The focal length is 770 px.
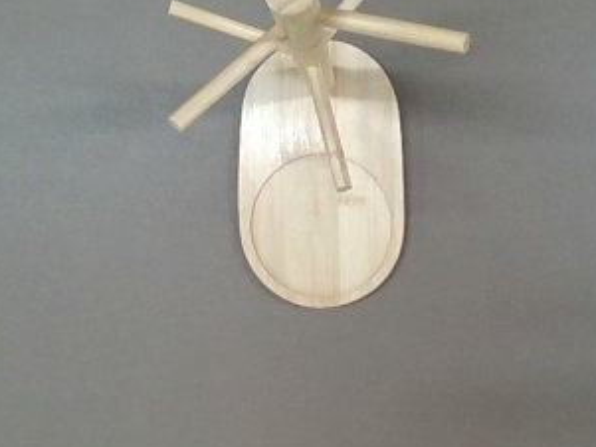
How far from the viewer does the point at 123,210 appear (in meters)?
0.663

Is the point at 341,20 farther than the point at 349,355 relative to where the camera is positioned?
No

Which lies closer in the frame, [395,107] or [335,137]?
[335,137]

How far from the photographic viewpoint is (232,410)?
0.662 m

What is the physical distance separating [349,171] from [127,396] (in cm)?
27.4

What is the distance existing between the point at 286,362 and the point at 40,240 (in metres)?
0.234

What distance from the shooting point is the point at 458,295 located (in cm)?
64.4

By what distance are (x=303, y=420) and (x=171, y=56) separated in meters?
0.327

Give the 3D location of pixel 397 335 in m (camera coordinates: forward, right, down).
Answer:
(0.649, 0.085, 0.096)

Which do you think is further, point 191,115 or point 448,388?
point 448,388

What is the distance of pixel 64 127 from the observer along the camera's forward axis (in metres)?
0.664

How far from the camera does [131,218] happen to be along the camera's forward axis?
66.3cm

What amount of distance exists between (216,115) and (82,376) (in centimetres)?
25.4

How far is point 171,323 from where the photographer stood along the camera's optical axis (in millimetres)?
664

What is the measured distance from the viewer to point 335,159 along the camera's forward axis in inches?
22.72

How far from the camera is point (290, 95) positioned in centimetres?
64.1

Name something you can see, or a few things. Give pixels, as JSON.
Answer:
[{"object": "rack", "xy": [319, 125]}]

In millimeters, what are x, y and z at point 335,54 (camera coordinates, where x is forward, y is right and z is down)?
(637, 31, -136)
